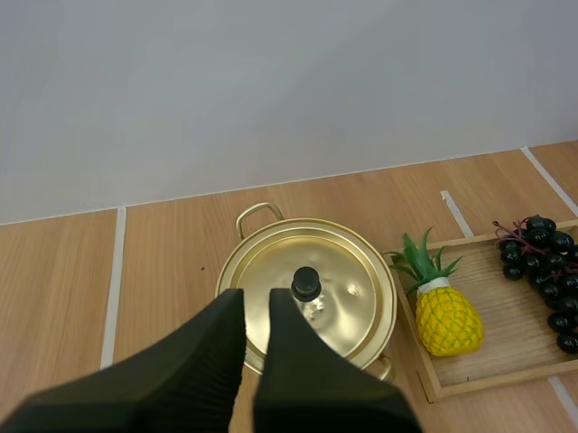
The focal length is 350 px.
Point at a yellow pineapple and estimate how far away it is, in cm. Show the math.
Pixel: (450, 328)
Opposite edges: (420, 245), (462, 354)
Apparent size = sqrt((462 - 420)**2 + (354 - 245)**2) = 117 px
Real size ~ 11.4 cm
Distance = focal length * real size / apparent size = 350 * 11.4 / 117 = 34.1 cm
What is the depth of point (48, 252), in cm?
44.4
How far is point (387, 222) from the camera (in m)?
0.469
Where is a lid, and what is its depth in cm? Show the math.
Pixel: (338, 279)
Opposite edges: (221, 274), (392, 327)
Apparent size = sqrt((392 - 221)**2 + (327 - 274)**2) = 179 px
Real size ~ 16.7 cm
Distance = focal length * real size / apparent size = 350 * 16.7 / 179 = 32.7 cm
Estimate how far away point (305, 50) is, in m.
0.351
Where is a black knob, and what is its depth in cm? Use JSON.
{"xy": [305, 286], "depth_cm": 30.8}
